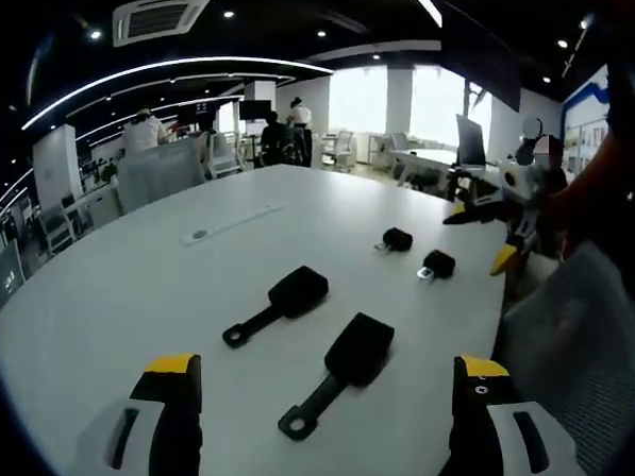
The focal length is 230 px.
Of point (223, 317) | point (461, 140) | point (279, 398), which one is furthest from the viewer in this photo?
point (461, 140)

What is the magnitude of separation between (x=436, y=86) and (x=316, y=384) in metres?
5.142

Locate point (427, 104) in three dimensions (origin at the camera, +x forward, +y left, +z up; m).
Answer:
(3.665, -2.215, 2.802)

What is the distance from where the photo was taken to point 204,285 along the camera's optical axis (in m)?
0.339

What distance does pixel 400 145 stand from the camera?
98.36 inches

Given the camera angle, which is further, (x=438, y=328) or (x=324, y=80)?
(x=324, y=80)

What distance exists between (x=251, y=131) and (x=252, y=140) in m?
0.191

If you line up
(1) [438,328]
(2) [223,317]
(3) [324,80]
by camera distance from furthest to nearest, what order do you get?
(3) [324,80] > (2) [223,317] > (1) [438,328]

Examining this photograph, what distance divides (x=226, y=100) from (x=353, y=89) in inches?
162.65

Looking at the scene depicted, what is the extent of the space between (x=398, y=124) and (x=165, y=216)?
194.48 inches

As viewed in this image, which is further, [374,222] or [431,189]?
[431,189]

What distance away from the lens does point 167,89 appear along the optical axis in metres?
4.310

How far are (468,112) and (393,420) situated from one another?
1.128 meters

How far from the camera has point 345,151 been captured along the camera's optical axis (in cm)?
482.3

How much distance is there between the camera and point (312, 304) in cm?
30.1

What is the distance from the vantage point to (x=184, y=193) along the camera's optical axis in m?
0.865

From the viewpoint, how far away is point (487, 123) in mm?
2937

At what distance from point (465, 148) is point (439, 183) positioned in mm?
2260

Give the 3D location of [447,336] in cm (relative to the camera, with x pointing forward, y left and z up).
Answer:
(23.7, -16.8, -12.6)

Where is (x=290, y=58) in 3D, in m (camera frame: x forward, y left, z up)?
(4.352, 0.719, 4.554)

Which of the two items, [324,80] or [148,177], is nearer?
[148,177]

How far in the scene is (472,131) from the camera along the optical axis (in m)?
0.756

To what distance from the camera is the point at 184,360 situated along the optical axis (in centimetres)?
7.9
